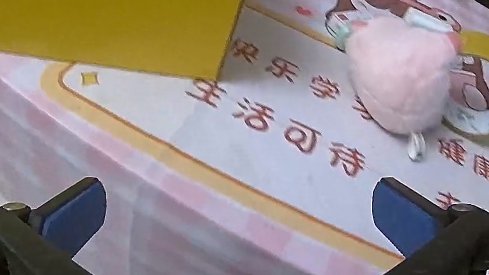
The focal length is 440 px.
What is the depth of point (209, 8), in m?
0.271
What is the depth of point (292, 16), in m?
0.415
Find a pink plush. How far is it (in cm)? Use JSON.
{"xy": [398, 64], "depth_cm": 28.7}
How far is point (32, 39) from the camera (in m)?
0.272
